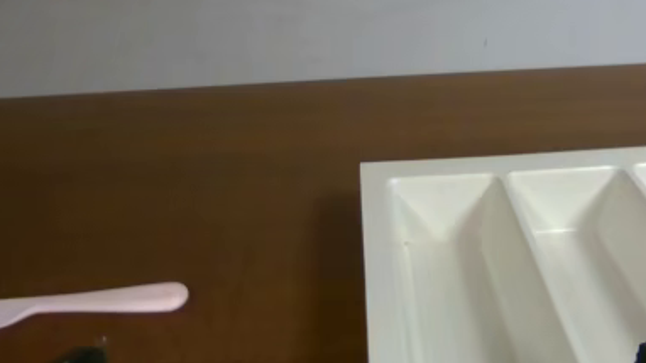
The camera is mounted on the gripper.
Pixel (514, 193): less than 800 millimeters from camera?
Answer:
Yes.
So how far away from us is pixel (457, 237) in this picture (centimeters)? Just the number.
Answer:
37.4
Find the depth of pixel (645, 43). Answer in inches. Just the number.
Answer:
22.7
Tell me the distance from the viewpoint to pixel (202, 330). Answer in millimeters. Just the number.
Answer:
331
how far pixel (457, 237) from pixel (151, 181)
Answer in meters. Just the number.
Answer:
0.259
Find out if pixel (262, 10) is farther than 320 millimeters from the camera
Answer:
Yes.
